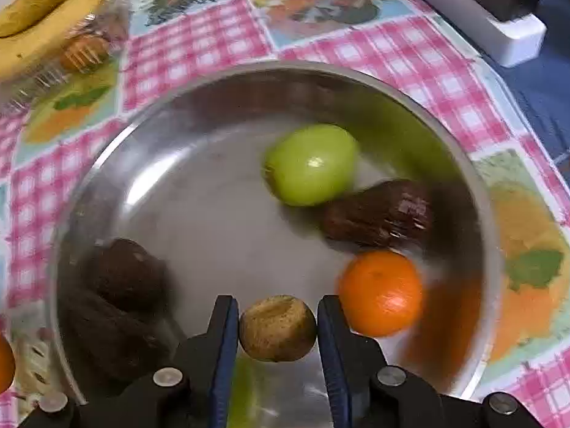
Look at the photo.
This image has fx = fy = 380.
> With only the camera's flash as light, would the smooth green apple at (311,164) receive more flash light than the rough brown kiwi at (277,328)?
no
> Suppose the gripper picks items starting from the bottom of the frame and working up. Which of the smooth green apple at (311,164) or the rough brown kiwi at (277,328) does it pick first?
the rough brown kiwi
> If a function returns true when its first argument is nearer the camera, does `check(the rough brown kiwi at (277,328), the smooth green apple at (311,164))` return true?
yes
